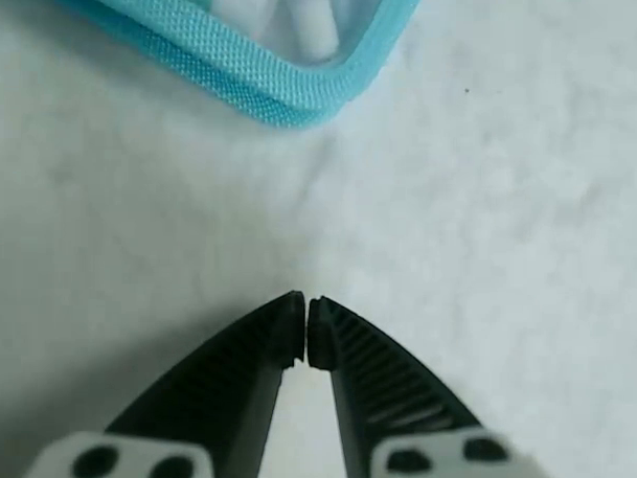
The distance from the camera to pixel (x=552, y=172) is 19.8 centimetres.
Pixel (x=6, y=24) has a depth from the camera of 16.1 centimetres.
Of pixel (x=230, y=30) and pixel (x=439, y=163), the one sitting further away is pixel (x=439, y=163).
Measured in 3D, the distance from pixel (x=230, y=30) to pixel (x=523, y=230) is 13.5 centimetres.
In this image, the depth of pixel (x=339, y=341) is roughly 11.6 centimetres.
